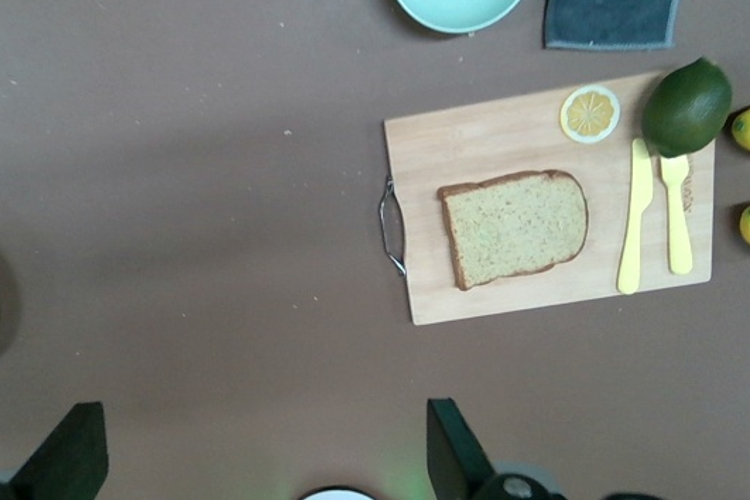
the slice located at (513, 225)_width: 14 cm
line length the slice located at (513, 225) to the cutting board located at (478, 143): 9 cm
